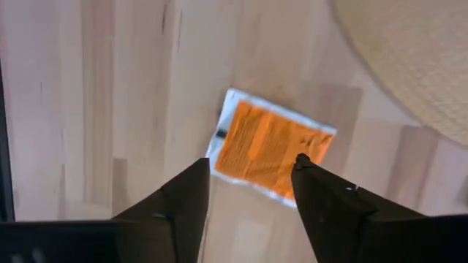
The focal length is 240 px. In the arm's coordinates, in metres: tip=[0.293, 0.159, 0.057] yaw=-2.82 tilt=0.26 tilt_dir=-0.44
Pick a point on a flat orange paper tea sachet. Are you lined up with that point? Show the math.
Flat orange paper tea sachet: pixel (269, 151)
Spot straight below the gripper: (263, 140)
Offset right in the image ≈ 0.005 m
Offset up in the image ≈ -0.008 m
Image right, in the arm's axes = (cos(yaw), sin(yaw)) = (cos(-2.82), sin(-2.82)) = (-0.949, -0.316)
Image up, in the arm's axes = (-sin(yaw), cos(yaw)) = (0.316, -0.949)
Move = offset right × image right + offset up × image up = 0.005 × (-0.949, -0.316) + (-0.008) × (0.316, -0.949) = (-0.007, 0.006) m
Goal = tip + move = (0.293, 0.159) + (-0.007, 0.006) = (0.286, 0.165) m
Length of the move = √((-0.007)² + 0.006²) = 0.009 m
Lined up (within 0.02 m)? 0.009 < 0.02, so yes
